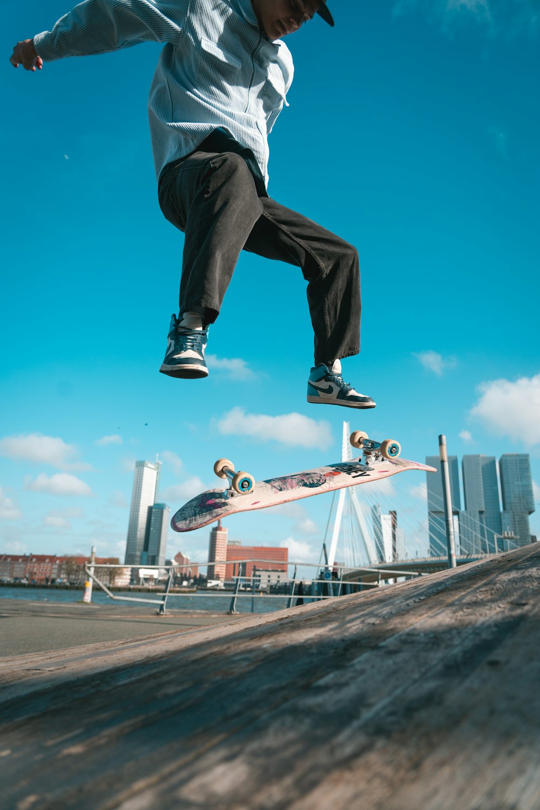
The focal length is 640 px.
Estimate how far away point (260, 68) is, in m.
1.94
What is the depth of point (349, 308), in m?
2.09
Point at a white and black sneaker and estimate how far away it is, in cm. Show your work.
Pixel: (333, 388)
Endpoints: (309, 376), (374, 406)
Apparent span = √((374 − 309)² + (406 − 376)²) = 72 px
Actual span ≈ 23.2 cm
Depth = focal length × actual span ÷ apparent span = 640 × 23.2 ÷ 72 = 206.2 cm
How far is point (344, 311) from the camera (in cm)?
209.9
